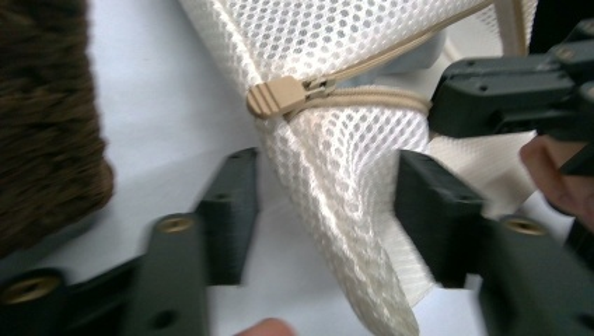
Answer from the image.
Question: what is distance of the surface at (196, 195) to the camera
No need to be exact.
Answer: 12 cm

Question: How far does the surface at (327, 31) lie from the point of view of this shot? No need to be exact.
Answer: 9 cm

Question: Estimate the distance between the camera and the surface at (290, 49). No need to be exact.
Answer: 9 cm

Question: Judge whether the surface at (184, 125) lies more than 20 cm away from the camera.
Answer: nope

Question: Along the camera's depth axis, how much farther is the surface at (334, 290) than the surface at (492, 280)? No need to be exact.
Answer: 6 cm

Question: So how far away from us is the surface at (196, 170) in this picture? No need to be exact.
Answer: 12 cm

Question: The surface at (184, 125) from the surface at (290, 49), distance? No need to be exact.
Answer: 6 cm

